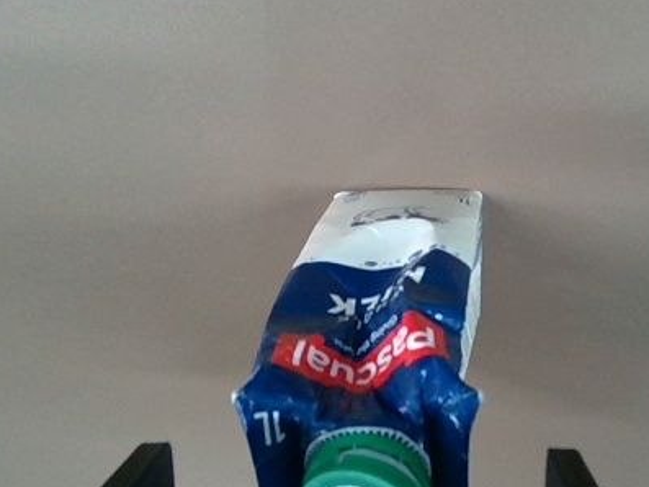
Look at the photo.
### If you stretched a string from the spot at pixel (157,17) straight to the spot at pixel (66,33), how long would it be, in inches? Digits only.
1.9

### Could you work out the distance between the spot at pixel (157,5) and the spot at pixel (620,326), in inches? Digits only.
11.0

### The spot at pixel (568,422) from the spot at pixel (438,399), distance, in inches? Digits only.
9.0

